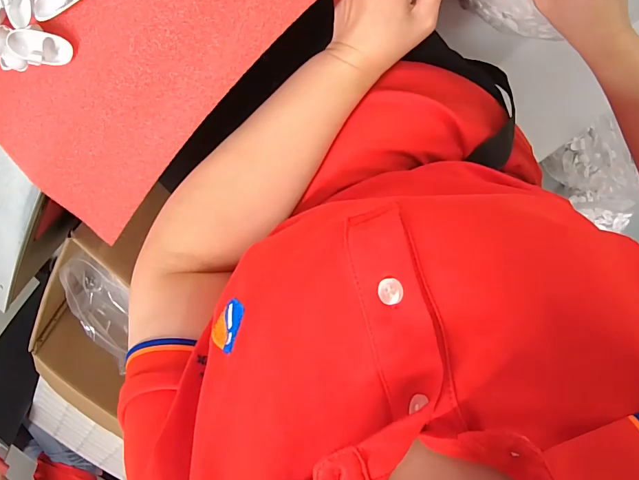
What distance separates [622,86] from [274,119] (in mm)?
255

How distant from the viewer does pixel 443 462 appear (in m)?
0.156

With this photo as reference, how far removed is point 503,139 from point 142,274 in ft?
0.991

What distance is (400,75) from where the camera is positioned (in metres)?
0.319

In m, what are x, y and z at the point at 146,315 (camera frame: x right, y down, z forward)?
(-0.119, 0.052, 0.269)

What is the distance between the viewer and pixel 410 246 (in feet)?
0.596

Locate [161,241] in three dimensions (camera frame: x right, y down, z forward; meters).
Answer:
(-0.113, 0.003, 0.289)

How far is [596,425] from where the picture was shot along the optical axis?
0.428 feet

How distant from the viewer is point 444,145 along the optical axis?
30.5 centimetres

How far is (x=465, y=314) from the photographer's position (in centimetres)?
16.5

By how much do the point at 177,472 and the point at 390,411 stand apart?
0.107 meters

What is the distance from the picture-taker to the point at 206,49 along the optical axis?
0.259m

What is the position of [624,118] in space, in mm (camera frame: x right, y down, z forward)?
(227, -90, 250)

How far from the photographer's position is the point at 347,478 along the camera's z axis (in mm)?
147

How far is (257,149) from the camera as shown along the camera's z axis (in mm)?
291
